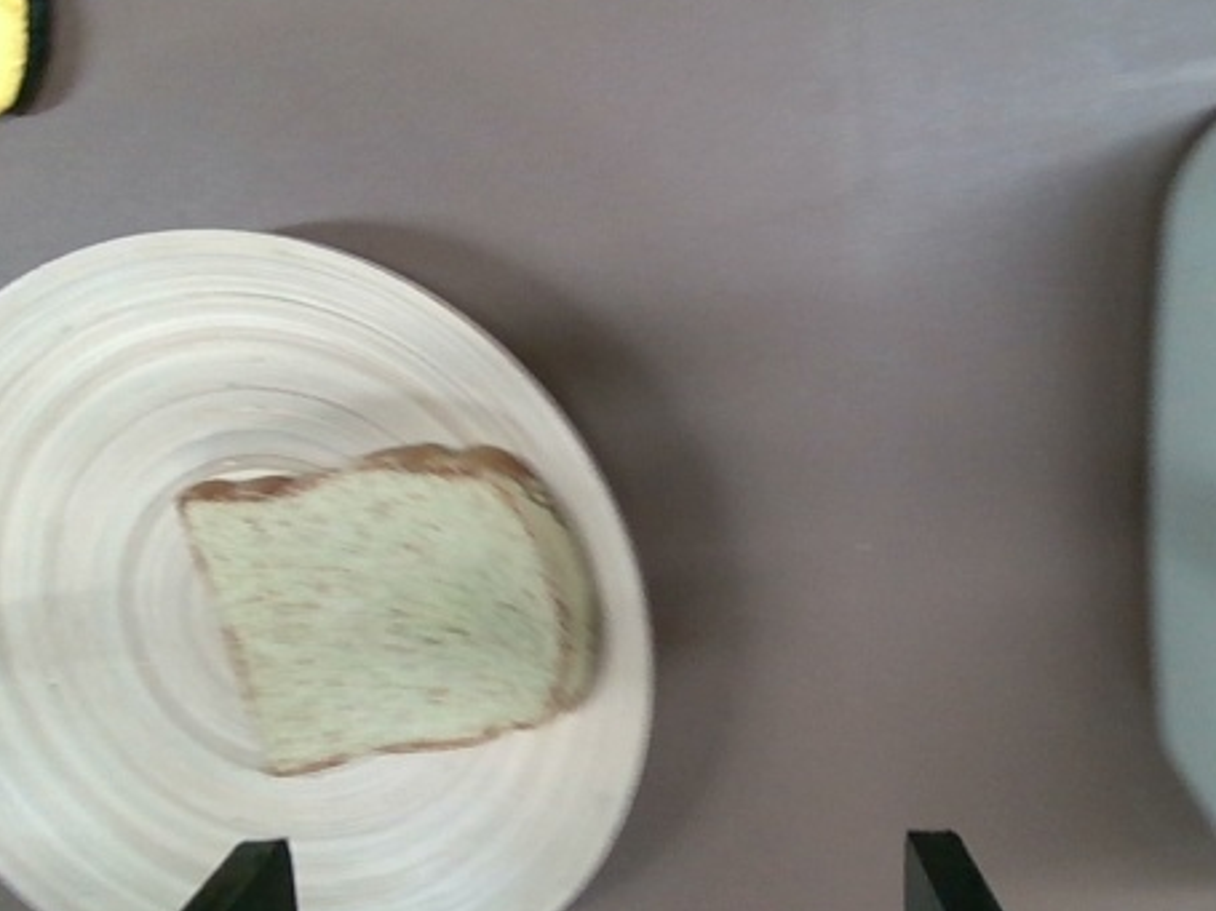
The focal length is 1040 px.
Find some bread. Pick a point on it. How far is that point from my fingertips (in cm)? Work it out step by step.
Where the fingertips would meet: at (601, 853), depth ~ 16.4 cm
Bread: at (383, 607), depth ~ 38.3 cm
Ahead = object depth - fingertip depth = 38.3 - 16.4 = 21.9 cm
Right of the fingertips ~ -9.5 cm
Down from the fingertips ~ -1.1 cm
Total distance = sqrt(ahead**2 + right**2 + down**2) = sqrt(21.9**2 + (-9.5)**2 + (-1.1)**2) = 23.9 cm
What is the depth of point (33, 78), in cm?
38.3
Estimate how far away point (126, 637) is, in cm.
42.3
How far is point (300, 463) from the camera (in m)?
0.395
